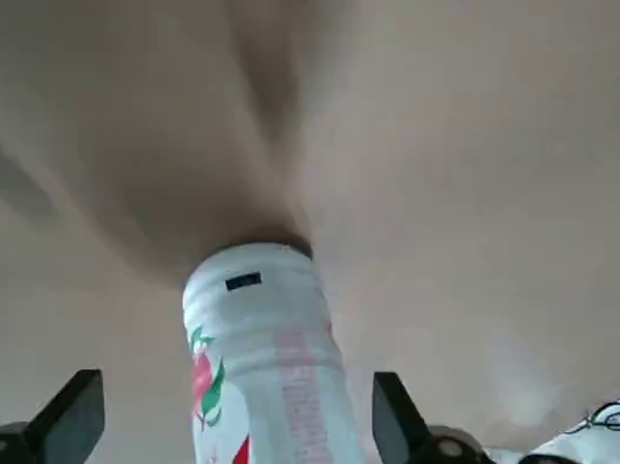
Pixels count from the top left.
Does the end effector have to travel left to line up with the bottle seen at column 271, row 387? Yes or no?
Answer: no
